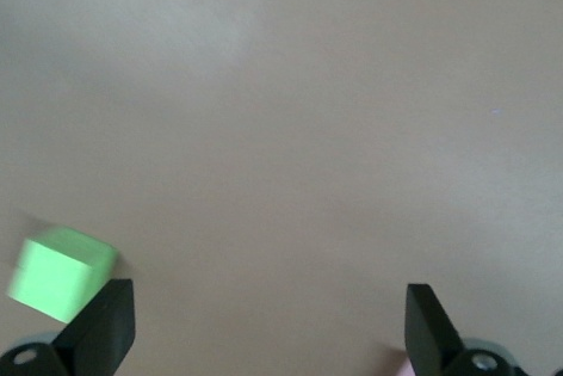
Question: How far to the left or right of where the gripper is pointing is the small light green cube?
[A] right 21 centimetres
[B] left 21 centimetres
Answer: [B] left 21 centimetres

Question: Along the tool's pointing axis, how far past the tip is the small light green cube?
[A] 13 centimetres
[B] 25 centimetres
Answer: [B] 25 centimetres

